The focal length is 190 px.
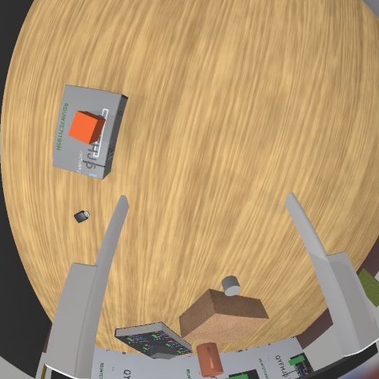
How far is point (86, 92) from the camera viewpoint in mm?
163

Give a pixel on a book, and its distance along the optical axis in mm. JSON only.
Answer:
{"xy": [152, 338], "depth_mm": 360}

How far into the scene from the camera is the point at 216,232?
0.935ft

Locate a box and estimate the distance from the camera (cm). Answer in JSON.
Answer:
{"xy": [77, 151], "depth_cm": 18.5}

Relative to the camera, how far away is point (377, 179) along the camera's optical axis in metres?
0.299

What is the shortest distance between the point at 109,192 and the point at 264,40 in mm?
302

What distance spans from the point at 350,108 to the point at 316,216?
22.2 cm

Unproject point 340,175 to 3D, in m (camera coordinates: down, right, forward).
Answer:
(-0.027, 0.288, 0.277)

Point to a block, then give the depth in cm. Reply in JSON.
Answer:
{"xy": [163, 352], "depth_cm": 36.5}

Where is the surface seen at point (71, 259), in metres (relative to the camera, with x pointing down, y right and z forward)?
(0.126, -0.216, 0.277)

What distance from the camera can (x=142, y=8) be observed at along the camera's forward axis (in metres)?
0.154

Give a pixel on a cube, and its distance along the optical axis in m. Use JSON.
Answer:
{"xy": [86, 127], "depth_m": 0.154}

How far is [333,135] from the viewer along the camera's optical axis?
9.67 inches

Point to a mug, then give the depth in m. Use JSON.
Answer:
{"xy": [205, 361], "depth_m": 0.387}

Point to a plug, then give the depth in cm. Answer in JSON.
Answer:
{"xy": [82, 216], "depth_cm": 24.4}

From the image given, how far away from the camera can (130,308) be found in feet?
1.120

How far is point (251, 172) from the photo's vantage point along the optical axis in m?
0.254

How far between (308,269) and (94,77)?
1.837 feet

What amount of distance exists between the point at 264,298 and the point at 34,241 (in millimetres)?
518

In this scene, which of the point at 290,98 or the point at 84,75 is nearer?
the point at 84,75

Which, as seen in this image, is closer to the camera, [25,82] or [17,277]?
[25,82]

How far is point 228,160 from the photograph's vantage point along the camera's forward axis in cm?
24.4
